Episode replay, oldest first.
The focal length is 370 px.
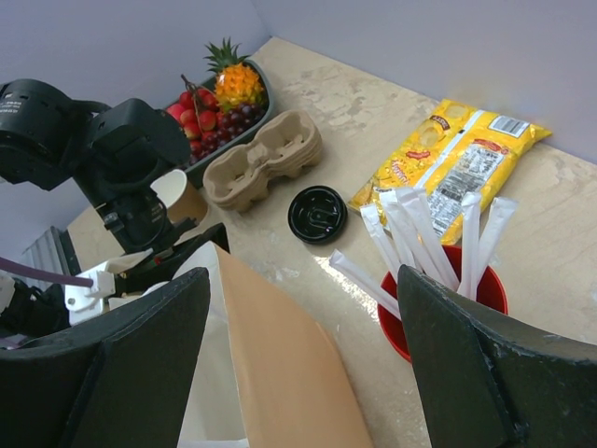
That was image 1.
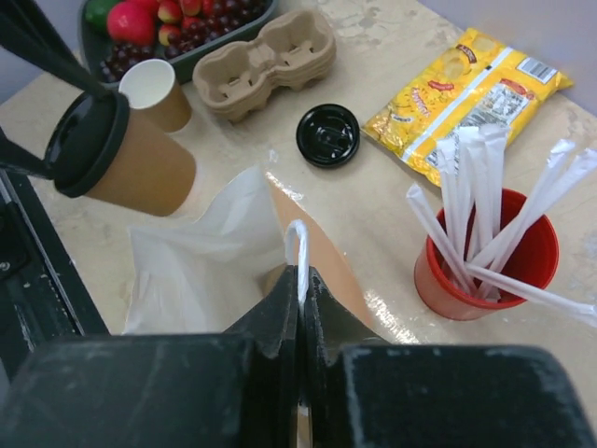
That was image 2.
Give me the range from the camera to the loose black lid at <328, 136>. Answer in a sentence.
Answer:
The photo places the loose black lid at <328, 136> at a depth of 52.8 centimeters.
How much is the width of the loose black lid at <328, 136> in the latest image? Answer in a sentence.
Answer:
The loose black lid at <328, 136> in the latest image is approximately 8.9 centimeters in width.
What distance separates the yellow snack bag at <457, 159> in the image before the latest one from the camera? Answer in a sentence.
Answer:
The camera is separated from the yellow snack bag at <457, 159> in the image before the latest one by 50.5 centimeters.
